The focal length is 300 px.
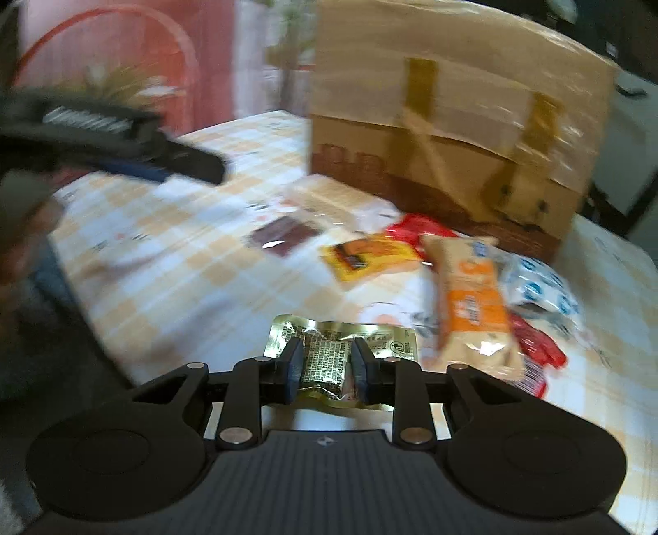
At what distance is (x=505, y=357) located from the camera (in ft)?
0.481

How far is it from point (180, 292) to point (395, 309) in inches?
6.00

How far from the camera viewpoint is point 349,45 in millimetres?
228

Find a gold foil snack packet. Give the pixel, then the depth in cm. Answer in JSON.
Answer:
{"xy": [341, 350], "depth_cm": 13.5}

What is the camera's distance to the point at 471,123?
216 mm

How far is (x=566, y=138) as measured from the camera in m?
0.175

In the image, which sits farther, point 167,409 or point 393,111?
point 393,111

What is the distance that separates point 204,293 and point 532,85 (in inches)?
11.83

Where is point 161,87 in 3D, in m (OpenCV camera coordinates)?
(-0.320, -0.362, 0.460)

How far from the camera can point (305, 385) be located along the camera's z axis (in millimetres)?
122

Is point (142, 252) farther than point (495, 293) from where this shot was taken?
Yes

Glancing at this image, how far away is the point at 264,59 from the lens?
611 mm

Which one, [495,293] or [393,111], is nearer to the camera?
[495,293]

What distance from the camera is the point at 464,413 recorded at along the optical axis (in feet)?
0.211

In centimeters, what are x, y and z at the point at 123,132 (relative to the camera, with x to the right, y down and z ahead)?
(-7.4, -5.1, 8.6)

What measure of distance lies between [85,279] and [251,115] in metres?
0.621

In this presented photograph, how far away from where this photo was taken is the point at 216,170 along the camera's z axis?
5.85 inches

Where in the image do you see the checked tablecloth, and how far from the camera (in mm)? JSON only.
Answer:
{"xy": [172, 263], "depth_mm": 228}

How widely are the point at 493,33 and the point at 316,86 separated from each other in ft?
0.598
